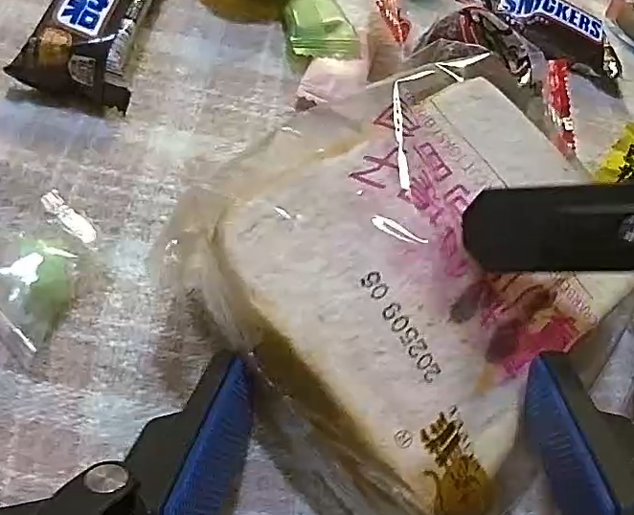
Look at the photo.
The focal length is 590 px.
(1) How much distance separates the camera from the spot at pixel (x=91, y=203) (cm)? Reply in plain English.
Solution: Approximately 14.3 cm.
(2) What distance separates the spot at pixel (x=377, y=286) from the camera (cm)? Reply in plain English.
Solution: 11.7 cm from the camera.
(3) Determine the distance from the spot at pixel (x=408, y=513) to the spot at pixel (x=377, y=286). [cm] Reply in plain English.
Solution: Best guess: 4.6 cm.
